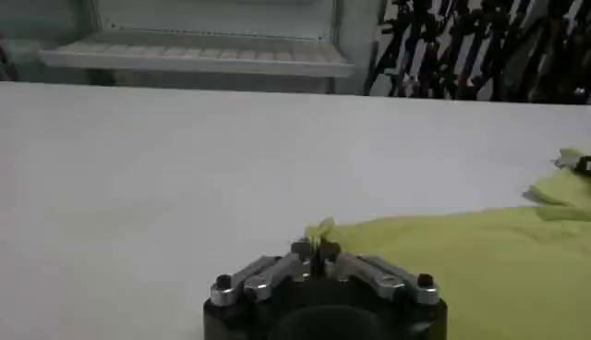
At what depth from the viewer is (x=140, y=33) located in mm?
1103

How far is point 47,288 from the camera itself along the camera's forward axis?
0.186 meters

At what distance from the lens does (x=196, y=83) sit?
4.069 feet

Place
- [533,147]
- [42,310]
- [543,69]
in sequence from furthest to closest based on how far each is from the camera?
1. [543,69]
2. [533,147]
3. [42,310]

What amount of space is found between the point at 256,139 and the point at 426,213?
0.205 metres

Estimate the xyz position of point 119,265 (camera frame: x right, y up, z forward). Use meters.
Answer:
(-0.119, -0.062, 0.204)

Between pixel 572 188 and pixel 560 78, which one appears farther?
pixel 560 78

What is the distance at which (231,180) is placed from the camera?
0.295 meters

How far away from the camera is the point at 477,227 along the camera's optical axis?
0.254 metres

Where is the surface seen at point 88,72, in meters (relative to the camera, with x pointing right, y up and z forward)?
(-0.775, 0.377, 1.124)

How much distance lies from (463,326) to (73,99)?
515mm

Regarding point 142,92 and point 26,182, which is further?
point 142,92

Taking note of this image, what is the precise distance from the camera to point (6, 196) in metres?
0.252

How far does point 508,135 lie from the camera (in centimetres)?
44.0

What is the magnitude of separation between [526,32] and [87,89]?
1488mm

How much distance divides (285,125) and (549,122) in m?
0.439

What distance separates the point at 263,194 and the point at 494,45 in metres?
1.333

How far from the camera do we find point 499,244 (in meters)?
0.232

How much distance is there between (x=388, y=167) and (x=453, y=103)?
290 millimetres

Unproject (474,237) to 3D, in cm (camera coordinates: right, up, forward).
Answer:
(14.0, -5.0, 23.8)

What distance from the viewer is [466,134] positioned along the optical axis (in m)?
0.431

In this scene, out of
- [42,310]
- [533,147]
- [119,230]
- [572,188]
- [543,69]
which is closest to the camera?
[42,310]

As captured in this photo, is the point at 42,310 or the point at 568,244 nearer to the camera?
the point at 42,310
